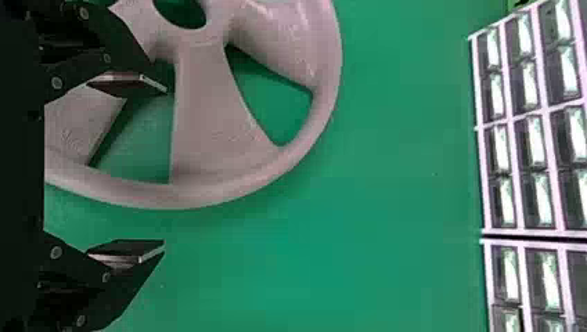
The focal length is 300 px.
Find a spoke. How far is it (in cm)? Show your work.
Position in the image: (223, 144)
Edges: (202, 46), (225, 171)
Apparent span = sqrt((225 - 202)**2 + (171 - 46)**2) = 127 px
Real span ~ 12.6 cm
Depth = focal length * real span / apparent span = 300 * 12.6 / 127 = 29.8 cm
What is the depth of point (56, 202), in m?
0.242
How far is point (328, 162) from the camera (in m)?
0.351
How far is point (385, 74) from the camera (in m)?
0.411
